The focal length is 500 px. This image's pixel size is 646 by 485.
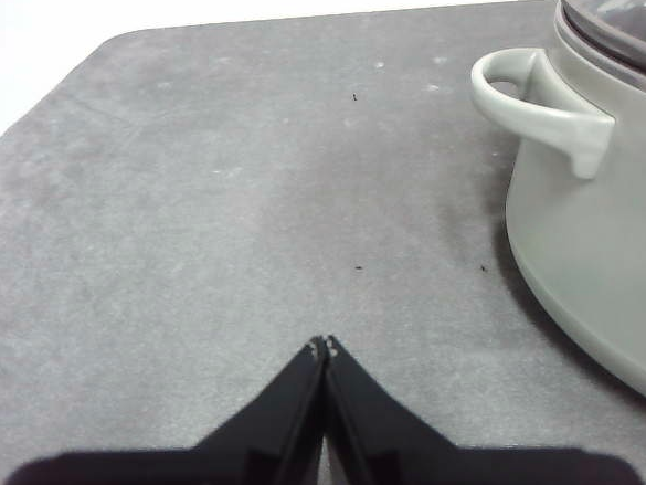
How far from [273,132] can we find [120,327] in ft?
0.78

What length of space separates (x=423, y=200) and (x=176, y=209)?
0.18 m

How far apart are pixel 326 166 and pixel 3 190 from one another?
26.8 cm

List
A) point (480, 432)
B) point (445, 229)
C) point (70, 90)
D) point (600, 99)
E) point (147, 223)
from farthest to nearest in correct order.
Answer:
point (70, 90) → point (147, 223) → point (445, 229) → point (480, 432) → point (600, 99)

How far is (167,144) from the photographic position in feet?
1.50

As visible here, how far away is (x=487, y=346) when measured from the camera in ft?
0.83

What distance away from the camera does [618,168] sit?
178mm

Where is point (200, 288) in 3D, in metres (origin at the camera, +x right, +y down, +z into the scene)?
(-0.074, 0.028, 0.304)

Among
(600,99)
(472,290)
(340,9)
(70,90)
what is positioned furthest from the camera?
(340,9)

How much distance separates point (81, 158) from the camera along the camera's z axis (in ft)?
1.48

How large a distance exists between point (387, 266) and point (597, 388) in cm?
12.7

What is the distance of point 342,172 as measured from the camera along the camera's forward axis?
0.39m

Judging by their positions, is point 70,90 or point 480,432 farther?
point 70,90

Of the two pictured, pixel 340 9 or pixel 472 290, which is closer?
pixel 472 290

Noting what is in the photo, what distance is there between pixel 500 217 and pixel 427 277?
0.08m

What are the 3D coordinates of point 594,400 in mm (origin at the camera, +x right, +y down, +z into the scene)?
(122, 71, 225)

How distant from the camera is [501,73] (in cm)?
22.7

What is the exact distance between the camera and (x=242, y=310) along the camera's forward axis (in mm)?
287

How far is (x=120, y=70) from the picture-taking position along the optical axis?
0.62 m

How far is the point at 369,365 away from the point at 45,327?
7.42 inches

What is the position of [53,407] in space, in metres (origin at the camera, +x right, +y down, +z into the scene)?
(-0.133, 0.082, 0.248)

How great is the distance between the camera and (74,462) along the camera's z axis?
0.182ft

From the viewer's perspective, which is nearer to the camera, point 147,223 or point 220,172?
point 147,223
